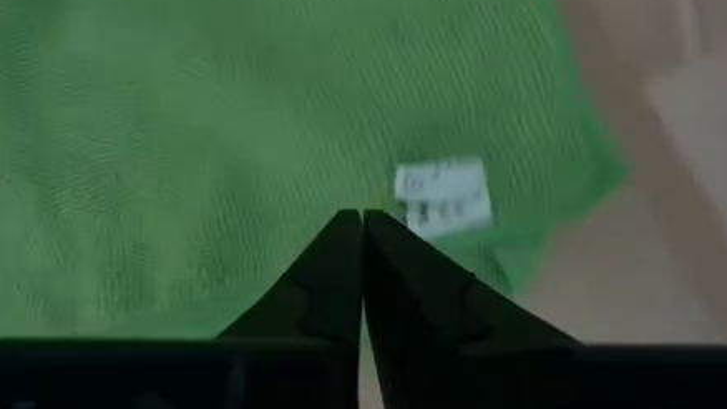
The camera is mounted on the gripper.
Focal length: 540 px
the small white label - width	2 cm
